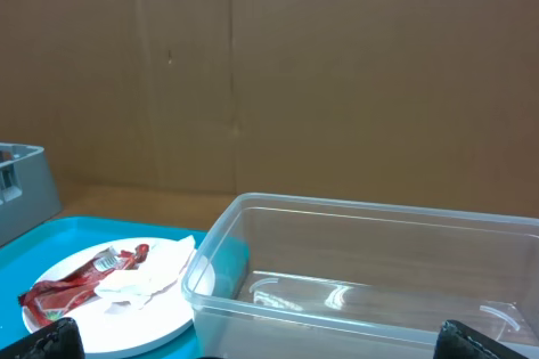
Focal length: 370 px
I need to know whether the round plate at pixel (124, 331) is less than 0.2 m from the hand's fingertips. Yes or no?
No
